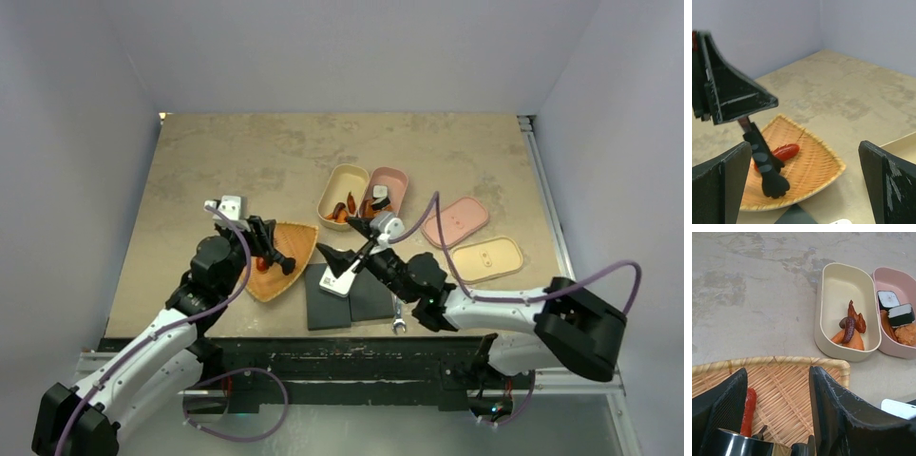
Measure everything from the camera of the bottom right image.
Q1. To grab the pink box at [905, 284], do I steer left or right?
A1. Right

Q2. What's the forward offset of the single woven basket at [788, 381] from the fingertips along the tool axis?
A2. Approximately 2.8 inches

